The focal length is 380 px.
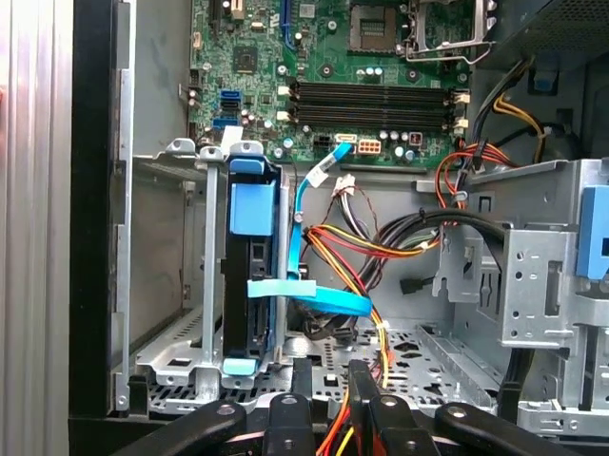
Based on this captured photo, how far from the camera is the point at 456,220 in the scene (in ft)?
0.910

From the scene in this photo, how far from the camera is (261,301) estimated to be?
0.666ft

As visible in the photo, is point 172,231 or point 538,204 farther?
point 172,231

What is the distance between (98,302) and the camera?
0.182 meters

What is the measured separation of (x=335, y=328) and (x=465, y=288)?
108 millimetres

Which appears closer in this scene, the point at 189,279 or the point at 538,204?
the point at 538,204

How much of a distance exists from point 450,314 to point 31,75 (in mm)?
457

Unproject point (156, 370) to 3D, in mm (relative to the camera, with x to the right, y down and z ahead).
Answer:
(-79, 74, 200)

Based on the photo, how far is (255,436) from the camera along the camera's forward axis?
0.101 meters

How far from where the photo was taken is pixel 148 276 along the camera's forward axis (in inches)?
10.50

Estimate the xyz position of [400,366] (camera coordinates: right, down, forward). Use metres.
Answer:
(0.069, 0.096, 0.270)

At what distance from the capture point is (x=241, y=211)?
195 millimetres

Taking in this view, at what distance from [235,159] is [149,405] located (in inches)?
5.28

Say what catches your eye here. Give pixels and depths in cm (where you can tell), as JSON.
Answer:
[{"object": "disk", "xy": [260, 328], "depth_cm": 20.5}, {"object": "light-blue ribbon cable", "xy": [324, 293]}]

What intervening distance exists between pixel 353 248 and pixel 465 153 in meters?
0.123

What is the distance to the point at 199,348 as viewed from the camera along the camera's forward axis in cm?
23.5

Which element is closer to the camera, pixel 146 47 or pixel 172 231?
pixel 146 47

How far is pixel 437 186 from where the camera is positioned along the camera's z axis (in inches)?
12.63
